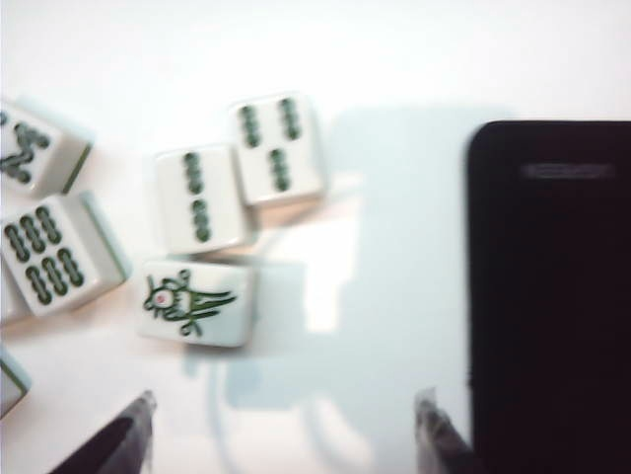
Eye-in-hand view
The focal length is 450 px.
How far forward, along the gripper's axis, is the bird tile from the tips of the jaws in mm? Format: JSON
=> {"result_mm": 81}
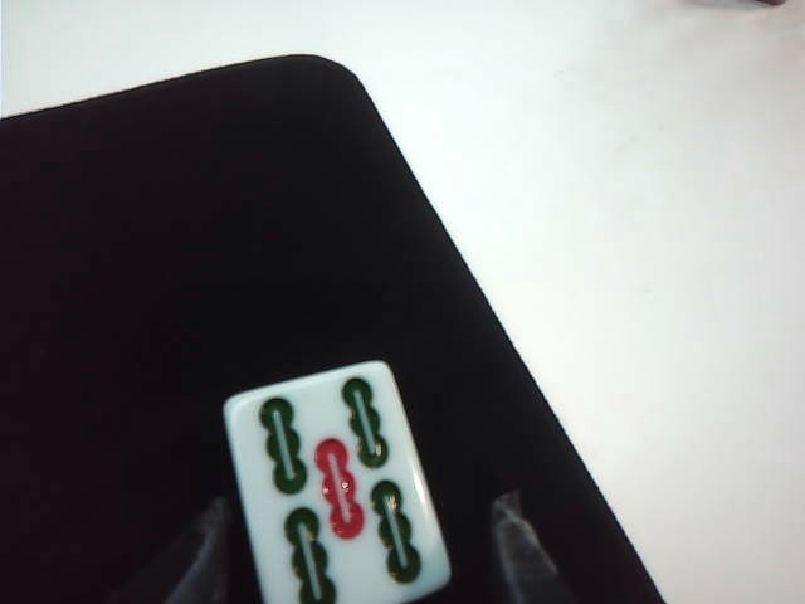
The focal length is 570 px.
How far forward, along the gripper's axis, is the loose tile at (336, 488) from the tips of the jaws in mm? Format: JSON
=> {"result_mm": 10}
